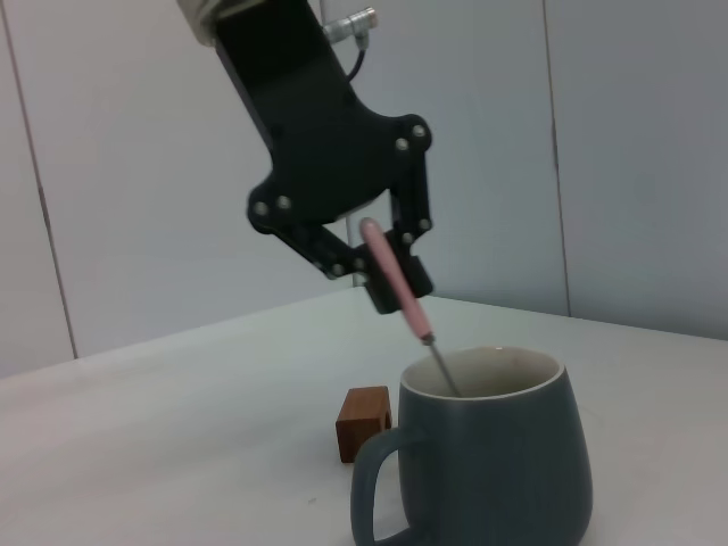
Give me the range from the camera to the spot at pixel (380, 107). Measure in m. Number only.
0.935

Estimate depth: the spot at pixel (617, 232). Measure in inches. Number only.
27.6

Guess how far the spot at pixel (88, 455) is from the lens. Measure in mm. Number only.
535

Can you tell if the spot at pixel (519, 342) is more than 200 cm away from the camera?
No

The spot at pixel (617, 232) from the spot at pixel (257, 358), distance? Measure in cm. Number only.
39.6

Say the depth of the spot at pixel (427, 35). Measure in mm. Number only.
841

